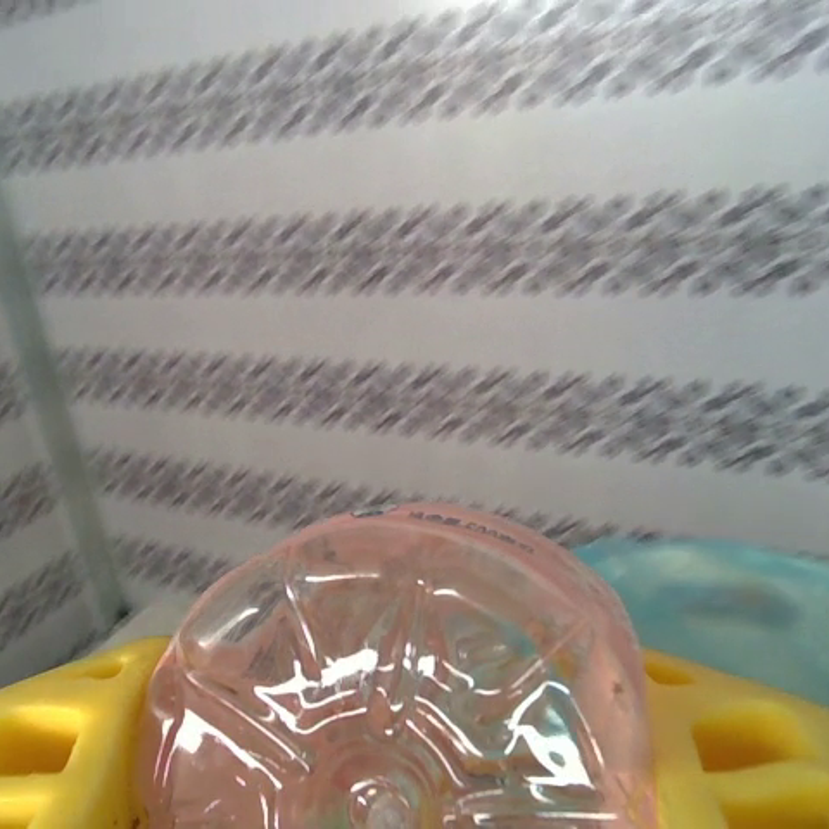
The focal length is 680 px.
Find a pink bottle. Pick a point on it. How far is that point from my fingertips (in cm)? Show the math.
Where the fingertips would meet: at (360, 678), depth ≈ 9.3 cm
Pink bottle: at (418, 665), depth ≈ 8.0 cm
Forward = object depth − fingertip depth = 8.0 − 9.3 = -1.3 cm
Right of the fingertips ≈ 0.7 cm
Down from the fingertips ≈ -0.6 cm
Straight-line distance = √(forward² + right² + down²) = √((-1.3)² + 0.7² + (-0.6)²) = 1.6 cm
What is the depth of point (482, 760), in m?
0.075
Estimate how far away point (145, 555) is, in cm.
91.2
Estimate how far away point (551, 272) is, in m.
0.518
